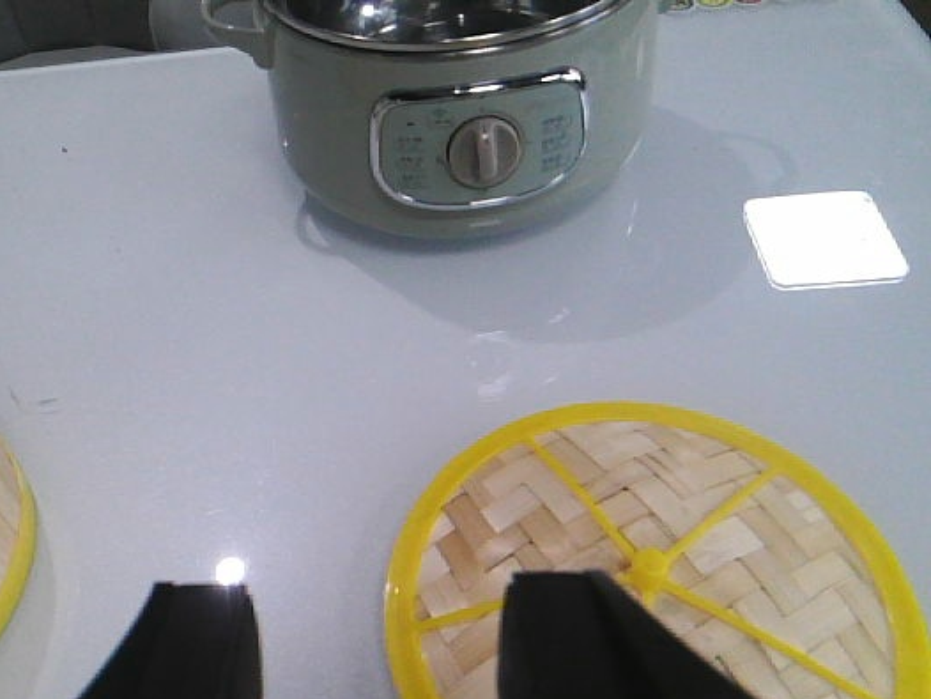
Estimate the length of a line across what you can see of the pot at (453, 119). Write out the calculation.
True size ≈ 22.5 cm
Edge pixels: (276, 118), (645, 118)
Apparent size = 645 − 276 = 369 px
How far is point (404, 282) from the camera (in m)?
0.548
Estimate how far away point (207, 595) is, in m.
0.104
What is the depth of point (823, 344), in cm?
47.9
